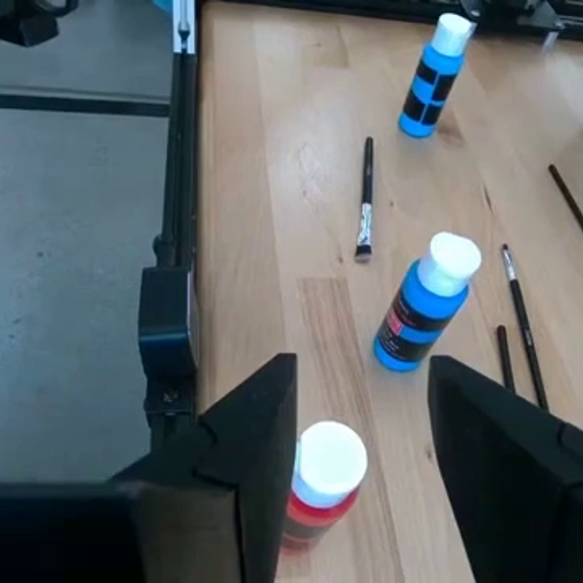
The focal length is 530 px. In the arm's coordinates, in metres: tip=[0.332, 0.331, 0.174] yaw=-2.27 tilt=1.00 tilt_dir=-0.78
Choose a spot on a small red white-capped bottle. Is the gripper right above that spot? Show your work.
Small red white-capped bottle: pixel (331, 462)
Going straight down, the gripper lands at: (313, 502)
Offset right in the image ≈ 0.005 m
Offset up in the image ≈ 0.011 m
Image right, in the arm's axes = (cos(yaw), sin(yaw)) = (cos(-2.27), sin(-2.27)) = (-0.644, -0.765)
Image up, in the arm's axes = (-sin(yaw), cos(yaw)) = (0.765, -0.644)
Move = offset right × image right + offset up × image up = 0.005 × (-0.644, -0.765) + 0.011 × (0.765, -0.644) = (0.005, -0.011) m
Target = tip + move = (0.332, 0.331) + (0.005, -0.011) = (0.337, 0.320) m
Distance to move = √(0.005² + (-0.011)²) = 0.012 m
Lined up (within 0.02 m)? 0.012 < 0.02, so yes
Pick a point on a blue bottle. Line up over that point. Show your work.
Blue bottle: pixel (428, 302)
Going straight down, the gripper lands at: (313, 502)
Offset right in the image ≈ 0.063 m
Offset up in the image ≈ 0.107 m
Image right, in the arm's axes = (cos(yaw), sin(yaw)) = (cos(-2.27), sin(-2.27)) = (-0.644, -0.765)
Image up, in the arm's axes = (-sin(yaw), cos(yaw)) = (0.765, -0.644)
Move = offset right × image right + offset up × image up = 0.063 × (-0.644, -0.765) + 0.107 × (0.765, -0.644) = (0.041, -0.117) m
Target = tip + move = (0.332, 0.331) + (0.041, -0.117) = (0.373, 0.214) m
Distance to move = √(0.041² + (-0.117)²) = 0.124 m
Lined up already (within 0.02 m)? 0.124 ≥ 0.02, so no
